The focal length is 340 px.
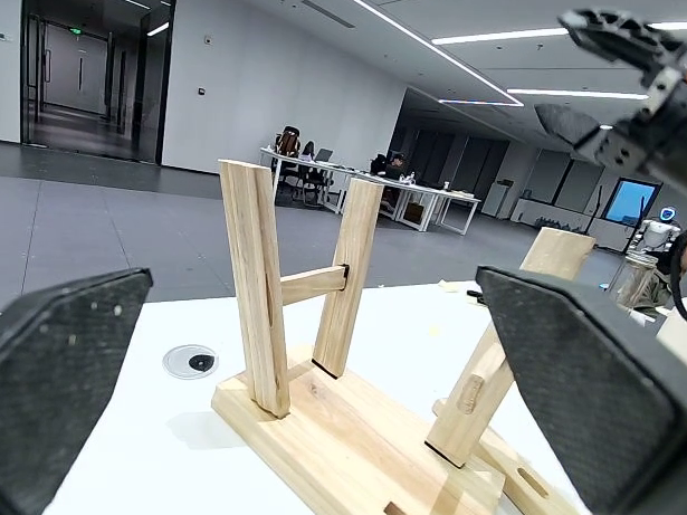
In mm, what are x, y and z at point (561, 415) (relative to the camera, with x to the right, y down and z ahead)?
(42, 30, 66)

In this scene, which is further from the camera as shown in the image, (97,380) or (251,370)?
(251,370)

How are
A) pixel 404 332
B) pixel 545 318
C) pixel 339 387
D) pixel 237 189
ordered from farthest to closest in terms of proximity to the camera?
pixel 404 332, pixel 339 387, pixel 237 189, pixel 545 318

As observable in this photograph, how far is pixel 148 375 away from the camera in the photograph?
1.119 feet

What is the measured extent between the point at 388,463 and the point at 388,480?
18 mm

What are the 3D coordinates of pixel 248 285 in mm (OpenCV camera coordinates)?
(-74, 22, 258)

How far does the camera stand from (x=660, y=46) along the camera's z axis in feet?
0.784

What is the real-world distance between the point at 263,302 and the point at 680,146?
12.13 inches

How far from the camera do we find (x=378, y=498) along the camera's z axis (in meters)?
0.254

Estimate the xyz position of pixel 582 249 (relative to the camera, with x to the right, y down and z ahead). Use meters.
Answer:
(0.171, -0.005, 0.248)

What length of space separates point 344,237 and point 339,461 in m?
0.200

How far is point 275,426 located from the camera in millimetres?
294

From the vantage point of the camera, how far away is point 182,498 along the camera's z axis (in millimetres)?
238

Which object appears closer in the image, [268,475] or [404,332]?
[268,475]

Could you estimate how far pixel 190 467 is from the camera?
262 mm

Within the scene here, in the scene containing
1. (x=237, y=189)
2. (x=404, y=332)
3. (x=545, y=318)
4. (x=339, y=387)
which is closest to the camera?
(x=545, y=318)

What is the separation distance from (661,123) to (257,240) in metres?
0.285

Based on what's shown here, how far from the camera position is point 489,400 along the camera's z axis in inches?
11.33

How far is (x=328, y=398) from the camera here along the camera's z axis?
352 mm

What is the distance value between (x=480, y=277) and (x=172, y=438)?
0.302 metres

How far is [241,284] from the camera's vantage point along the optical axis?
10.37 inches

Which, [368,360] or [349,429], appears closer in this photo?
[349,429]
